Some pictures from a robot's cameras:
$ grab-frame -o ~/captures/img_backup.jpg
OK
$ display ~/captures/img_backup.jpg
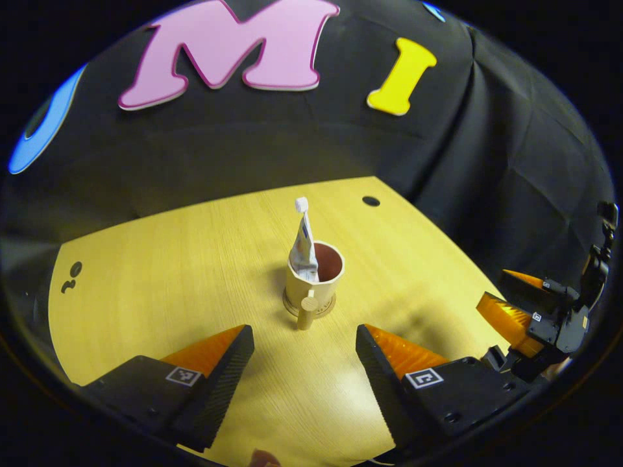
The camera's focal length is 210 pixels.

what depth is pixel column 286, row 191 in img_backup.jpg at 63.3cm
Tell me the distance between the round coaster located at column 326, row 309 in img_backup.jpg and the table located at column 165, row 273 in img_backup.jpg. 36.7cm
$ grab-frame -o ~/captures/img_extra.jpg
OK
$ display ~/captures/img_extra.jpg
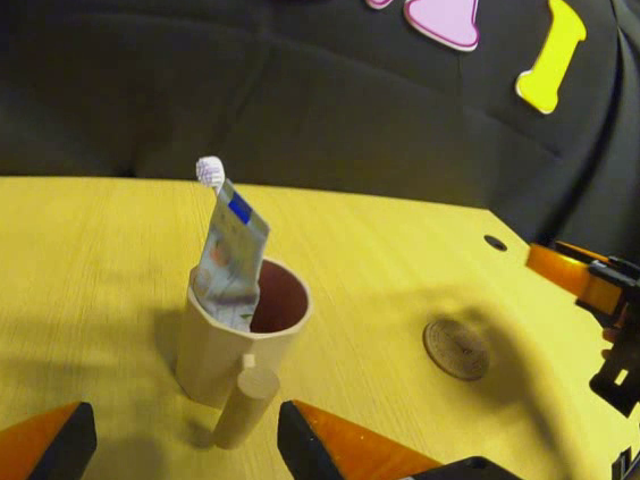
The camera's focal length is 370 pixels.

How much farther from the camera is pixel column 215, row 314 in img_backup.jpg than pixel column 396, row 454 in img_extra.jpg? 23.3cm
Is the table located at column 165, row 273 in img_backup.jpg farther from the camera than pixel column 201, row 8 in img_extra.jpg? yes
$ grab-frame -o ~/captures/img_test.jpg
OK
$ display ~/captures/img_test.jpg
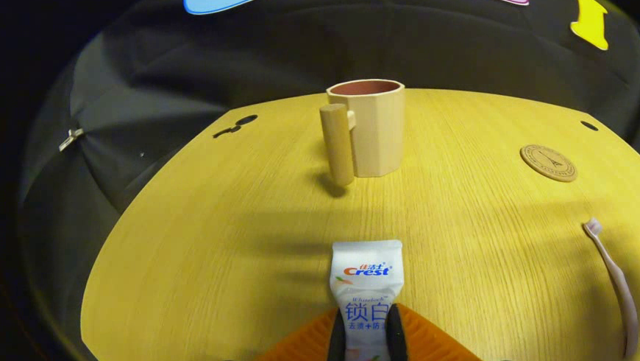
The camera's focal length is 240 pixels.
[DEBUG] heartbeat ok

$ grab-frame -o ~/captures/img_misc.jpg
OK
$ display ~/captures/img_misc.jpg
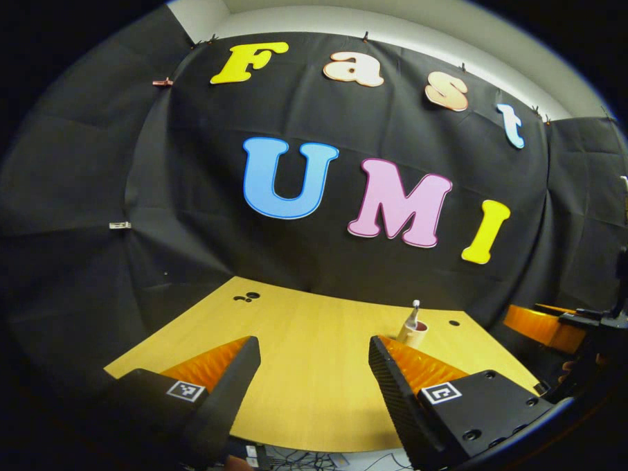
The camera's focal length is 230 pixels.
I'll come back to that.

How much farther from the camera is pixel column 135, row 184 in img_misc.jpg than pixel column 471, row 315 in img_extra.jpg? 25.1cm
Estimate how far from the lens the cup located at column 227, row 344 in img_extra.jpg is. 17.9cm
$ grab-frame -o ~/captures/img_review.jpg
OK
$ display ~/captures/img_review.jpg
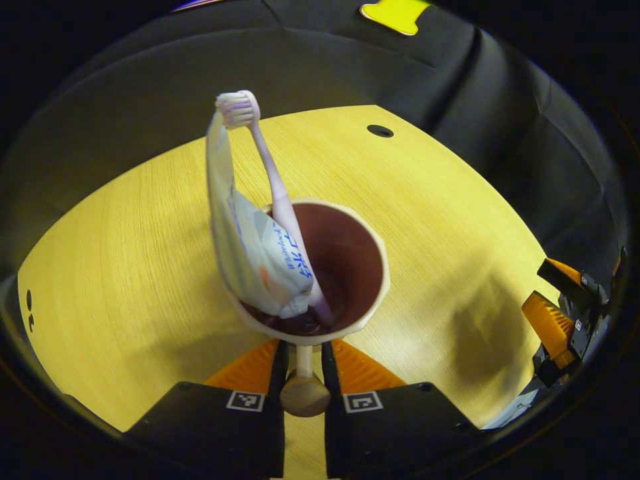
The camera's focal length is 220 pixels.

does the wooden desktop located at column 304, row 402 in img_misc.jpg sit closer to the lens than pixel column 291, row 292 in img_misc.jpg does yes
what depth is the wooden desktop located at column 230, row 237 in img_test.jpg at 22.1cm
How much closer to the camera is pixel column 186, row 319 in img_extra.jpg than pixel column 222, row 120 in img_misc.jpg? 50.2cm
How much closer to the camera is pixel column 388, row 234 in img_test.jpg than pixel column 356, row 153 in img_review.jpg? 15.9cm
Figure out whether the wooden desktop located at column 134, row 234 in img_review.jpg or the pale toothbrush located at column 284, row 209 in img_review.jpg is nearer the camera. the pale toothbrush
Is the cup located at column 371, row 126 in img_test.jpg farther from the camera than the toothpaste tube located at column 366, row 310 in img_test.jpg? yes
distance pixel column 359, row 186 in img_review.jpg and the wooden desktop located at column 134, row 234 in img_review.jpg 33.7cm
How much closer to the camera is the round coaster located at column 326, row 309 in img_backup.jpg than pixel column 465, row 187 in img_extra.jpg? 31.9cm
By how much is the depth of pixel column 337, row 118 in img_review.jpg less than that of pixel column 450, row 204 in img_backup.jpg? 29.2cm
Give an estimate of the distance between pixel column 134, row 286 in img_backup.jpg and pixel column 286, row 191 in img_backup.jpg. 53.0cm
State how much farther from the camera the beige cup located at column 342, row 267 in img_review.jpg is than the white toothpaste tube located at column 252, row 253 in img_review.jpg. 7.0cm
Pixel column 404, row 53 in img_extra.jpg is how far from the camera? 42.3cm
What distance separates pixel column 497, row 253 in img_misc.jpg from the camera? 73.1cm
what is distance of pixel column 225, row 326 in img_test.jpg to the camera 14.2cm
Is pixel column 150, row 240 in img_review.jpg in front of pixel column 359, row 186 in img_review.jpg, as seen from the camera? yes
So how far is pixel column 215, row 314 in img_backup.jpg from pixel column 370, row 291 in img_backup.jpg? 31.4cm
